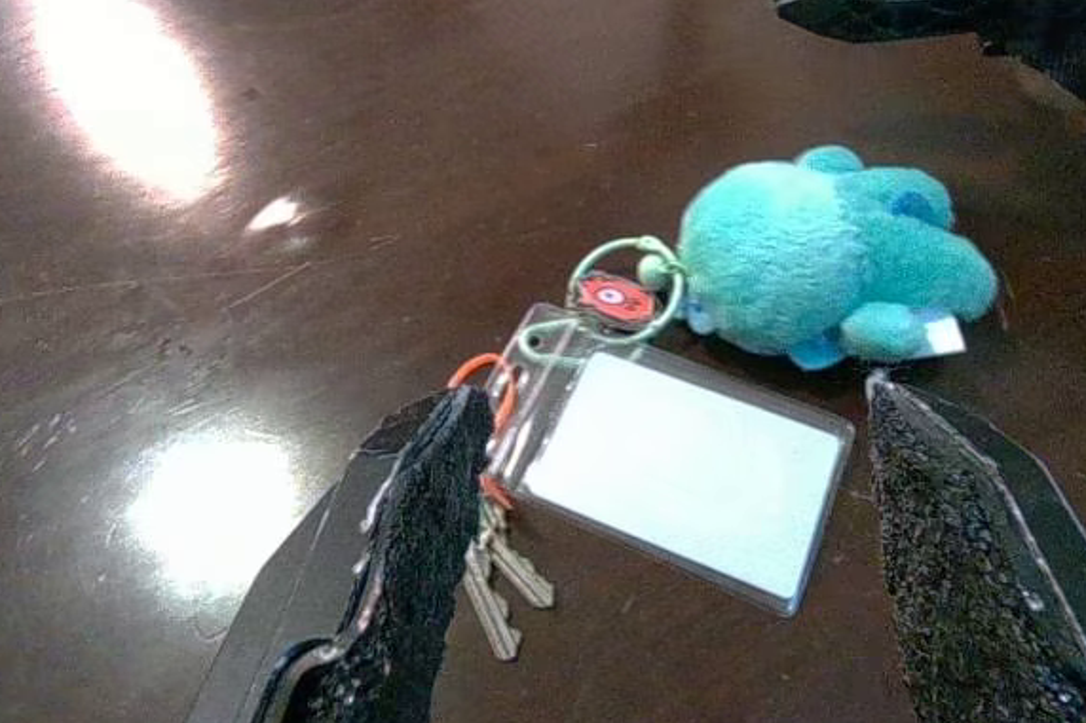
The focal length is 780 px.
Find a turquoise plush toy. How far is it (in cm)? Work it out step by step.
Pixel: (834, 255)
Edges: (685, 274), (969, 241)
Apparent span = √((969 − 685)² + (274 − 241)²) = 286 px
Real span ≈ 8.7 cm
Distance from the camera = focal length × real span / apparent span = 780 × 8.7 / 286 = 23.7 cm
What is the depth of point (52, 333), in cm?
25.4
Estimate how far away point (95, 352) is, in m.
0.25
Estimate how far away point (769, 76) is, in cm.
32.8
